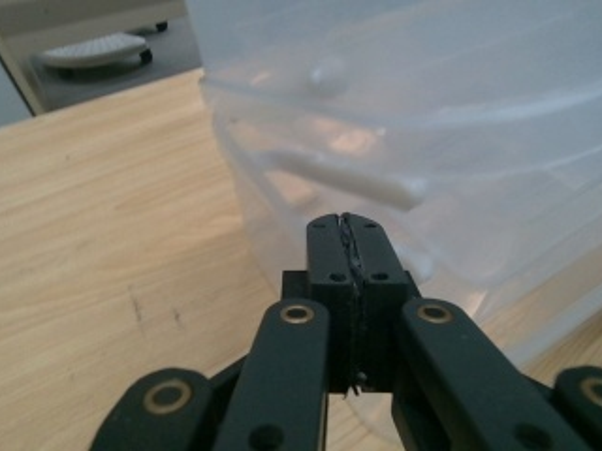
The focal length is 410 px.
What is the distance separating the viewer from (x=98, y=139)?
37.9 centimetres

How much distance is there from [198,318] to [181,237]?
0.07m

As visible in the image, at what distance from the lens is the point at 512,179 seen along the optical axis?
1.085 ft

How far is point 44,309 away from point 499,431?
0.28m

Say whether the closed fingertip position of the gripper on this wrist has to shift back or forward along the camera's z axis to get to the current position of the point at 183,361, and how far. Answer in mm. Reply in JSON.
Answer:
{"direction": "forward", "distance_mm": 115}

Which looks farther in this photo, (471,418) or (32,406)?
(32,406)

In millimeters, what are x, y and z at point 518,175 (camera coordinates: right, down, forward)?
(178, -41, 333)

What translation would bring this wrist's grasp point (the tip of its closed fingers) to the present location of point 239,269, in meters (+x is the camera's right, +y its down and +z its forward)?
(-0.049, 0.022, 0.158)

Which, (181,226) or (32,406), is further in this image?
(181,226)

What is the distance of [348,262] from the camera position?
0.09 m

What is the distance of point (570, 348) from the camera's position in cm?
22.6

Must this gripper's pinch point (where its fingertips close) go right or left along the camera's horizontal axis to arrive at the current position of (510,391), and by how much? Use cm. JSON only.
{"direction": "right", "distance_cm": 1.9}

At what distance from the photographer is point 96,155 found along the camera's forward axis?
362 millimetres

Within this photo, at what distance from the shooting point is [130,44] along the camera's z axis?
1.70 m

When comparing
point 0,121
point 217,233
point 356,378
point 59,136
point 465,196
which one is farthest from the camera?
point 0,121

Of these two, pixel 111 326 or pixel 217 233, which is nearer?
pixel 111 326

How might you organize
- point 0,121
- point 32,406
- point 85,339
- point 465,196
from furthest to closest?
point 0,121 > point 465,196 > point 85,339 > point 32,406

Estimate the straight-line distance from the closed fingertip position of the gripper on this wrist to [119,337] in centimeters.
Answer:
18.2

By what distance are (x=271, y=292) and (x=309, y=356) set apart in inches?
7.85

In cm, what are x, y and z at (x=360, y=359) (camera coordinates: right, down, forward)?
(1.2, 2.7, 8.2)

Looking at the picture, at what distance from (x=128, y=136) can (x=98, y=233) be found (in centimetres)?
12.3

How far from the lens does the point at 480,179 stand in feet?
1.07

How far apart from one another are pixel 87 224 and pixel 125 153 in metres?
0.09

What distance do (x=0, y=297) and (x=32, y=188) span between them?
110 millimetres

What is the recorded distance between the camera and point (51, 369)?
228mm

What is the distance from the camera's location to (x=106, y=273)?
0.895ft

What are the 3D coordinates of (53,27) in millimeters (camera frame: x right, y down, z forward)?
(-707, -568, 1151)
